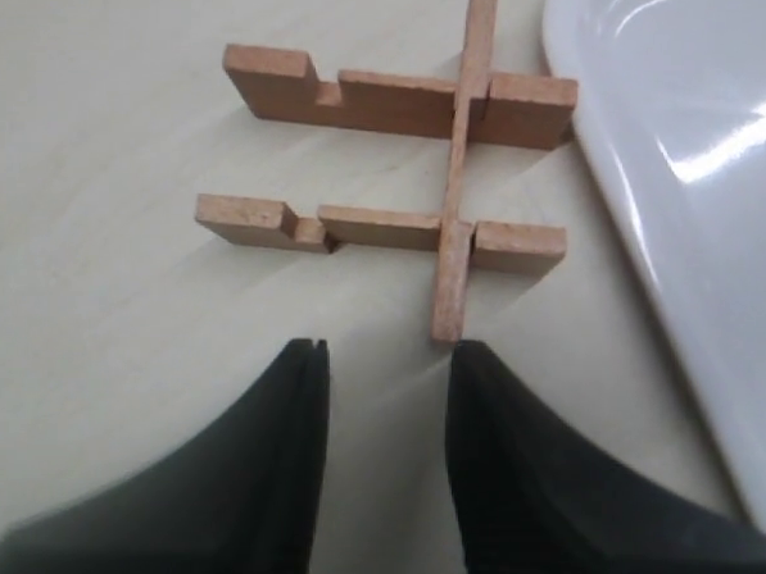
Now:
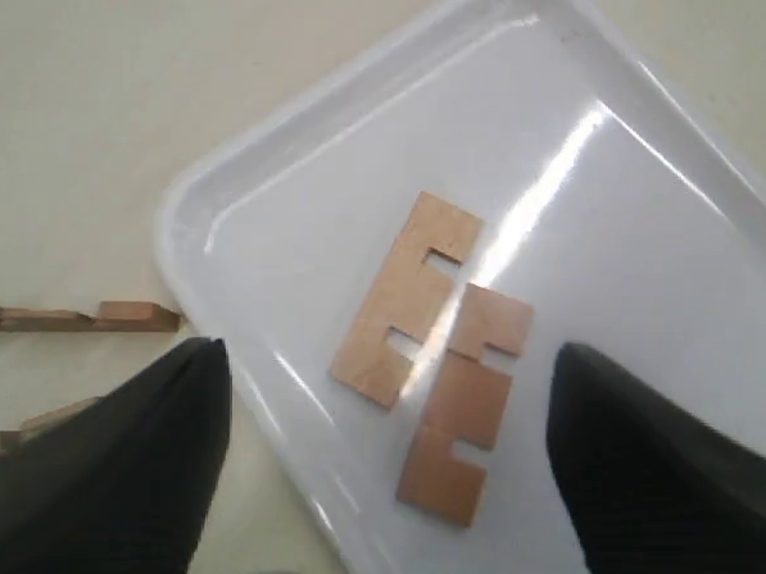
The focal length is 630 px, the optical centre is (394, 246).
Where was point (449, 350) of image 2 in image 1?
out of view
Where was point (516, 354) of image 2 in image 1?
out of view
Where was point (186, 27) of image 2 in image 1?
out of view
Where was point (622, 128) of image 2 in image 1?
out of view
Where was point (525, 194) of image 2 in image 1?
out of view
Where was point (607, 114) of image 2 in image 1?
out of view
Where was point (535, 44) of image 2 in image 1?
out of view
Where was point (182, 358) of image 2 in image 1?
on the gripper
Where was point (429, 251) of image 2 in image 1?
out of view
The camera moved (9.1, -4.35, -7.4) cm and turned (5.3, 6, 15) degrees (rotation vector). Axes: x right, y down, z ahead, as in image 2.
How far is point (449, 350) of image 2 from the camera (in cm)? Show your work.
Match in image 1: out of view, so can't triangulate
Estimated depth ≈ 22.0 cm
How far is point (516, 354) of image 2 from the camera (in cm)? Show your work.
Match in image 1: out of view, so can't triangulate
Estimated depth ≈ 21.9 cm
